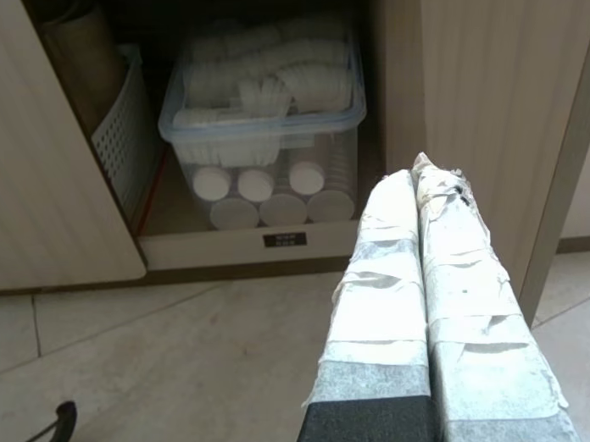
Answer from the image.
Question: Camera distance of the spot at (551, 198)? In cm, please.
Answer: approx. 27.3 centimeters

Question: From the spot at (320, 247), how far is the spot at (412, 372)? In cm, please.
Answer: approx. 83.9 centimeters

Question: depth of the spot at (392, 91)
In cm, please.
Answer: approx. 66.1 centimeters

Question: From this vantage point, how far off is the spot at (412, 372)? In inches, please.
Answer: approx. 3.0 inches

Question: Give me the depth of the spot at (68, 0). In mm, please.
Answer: approx. 962 millimeters

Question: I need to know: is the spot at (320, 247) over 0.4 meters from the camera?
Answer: yes

